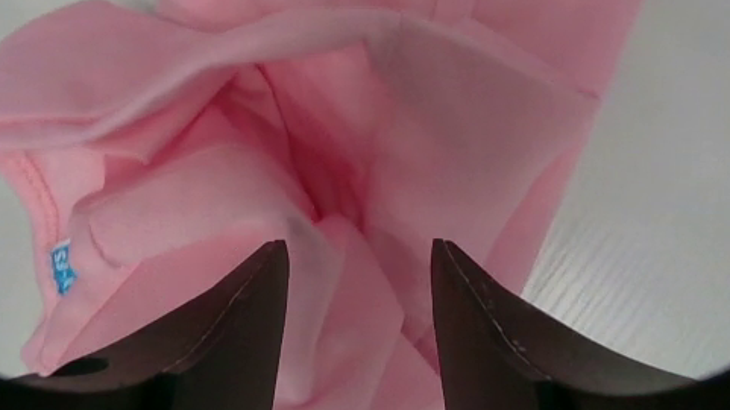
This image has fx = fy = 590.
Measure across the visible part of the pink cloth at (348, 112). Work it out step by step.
True size ≈ 17.3 cm
Edge pixels: (77, 3), (558, 198)
Apparent size = sqrt((558 - 77)^2 + (198 - 3)^2) = 519 px
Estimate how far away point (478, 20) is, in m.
0.20
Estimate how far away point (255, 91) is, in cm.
19.8
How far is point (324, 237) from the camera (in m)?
0.16
